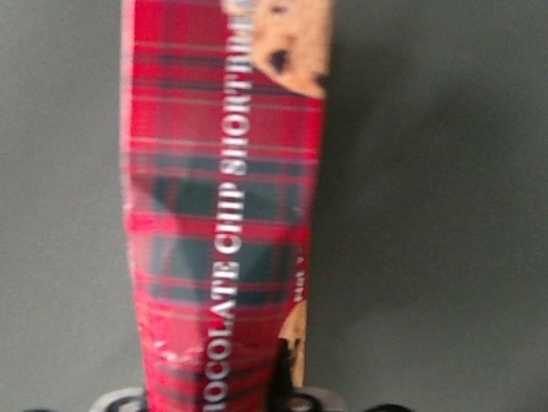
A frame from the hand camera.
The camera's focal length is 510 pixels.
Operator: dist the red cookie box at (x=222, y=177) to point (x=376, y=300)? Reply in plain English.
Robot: It comes to 11.0 centimetres.
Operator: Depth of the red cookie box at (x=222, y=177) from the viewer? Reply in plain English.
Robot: The camera is 9.8 centimetres from the red cookie box at (x=222, y=177).
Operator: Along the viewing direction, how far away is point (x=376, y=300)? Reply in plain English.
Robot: Depth: 18.8 centimetres.
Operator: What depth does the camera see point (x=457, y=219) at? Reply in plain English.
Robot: Point (x=457, y=219) sits about 18.4 centimetres away.
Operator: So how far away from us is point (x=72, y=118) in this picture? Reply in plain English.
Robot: Roughly 18.0 centimetres from the viewpoint.
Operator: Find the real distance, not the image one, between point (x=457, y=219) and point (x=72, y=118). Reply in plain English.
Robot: Somewhere around 14.3 centimetres.
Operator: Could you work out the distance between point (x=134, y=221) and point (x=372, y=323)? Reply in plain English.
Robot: 11.7 centimetres or so.
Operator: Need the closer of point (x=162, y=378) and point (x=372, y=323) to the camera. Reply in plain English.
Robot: Should be point (x=162, y=378).
